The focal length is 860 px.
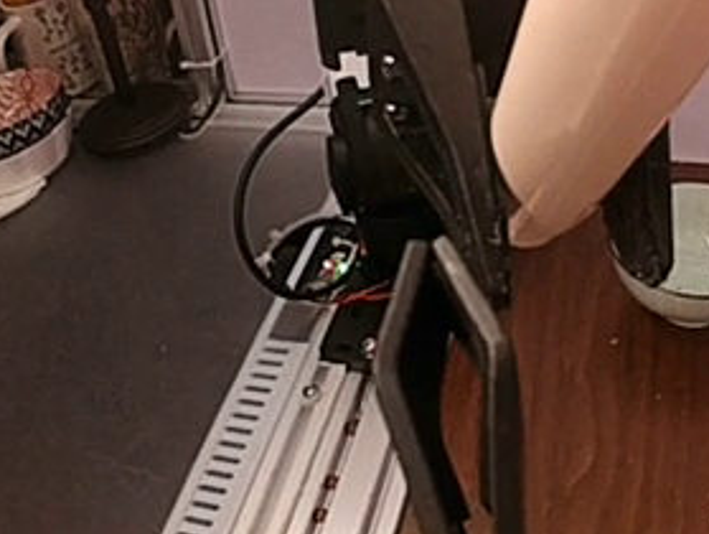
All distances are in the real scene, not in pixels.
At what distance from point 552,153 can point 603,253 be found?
452 mm

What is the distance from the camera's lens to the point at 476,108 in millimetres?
180

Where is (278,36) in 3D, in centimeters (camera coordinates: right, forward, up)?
(-7.3, 76.8, 20.7)

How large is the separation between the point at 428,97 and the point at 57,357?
0.48 meters

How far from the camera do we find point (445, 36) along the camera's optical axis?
181mm

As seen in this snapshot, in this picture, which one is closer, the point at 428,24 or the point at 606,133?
the point at 606,133

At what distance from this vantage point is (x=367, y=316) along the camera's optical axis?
561mm

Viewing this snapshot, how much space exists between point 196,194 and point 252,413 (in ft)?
0.81

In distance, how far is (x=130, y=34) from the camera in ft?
2.64

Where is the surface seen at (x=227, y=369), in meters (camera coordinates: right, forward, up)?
(-0.083, 0.557, -0.067)

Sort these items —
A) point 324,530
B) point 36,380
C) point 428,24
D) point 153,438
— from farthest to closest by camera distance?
point 36,380 → point 153,438 → point 324,530 → point 428,24

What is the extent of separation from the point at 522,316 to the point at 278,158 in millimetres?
280

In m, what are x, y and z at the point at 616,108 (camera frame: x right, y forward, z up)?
(0.042, 0.134, 0.026)

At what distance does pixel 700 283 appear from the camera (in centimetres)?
51.5

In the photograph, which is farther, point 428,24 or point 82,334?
point 82,334

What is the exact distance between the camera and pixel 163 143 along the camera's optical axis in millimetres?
778

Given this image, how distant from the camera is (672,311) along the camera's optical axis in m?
0.49

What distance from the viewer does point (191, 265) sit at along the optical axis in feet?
2.10

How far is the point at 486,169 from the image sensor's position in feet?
0.59

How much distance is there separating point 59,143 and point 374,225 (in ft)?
1.19

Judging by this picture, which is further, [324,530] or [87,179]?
[87,179]

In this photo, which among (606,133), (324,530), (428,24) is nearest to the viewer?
(606,133)

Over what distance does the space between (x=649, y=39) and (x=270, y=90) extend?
0.72m
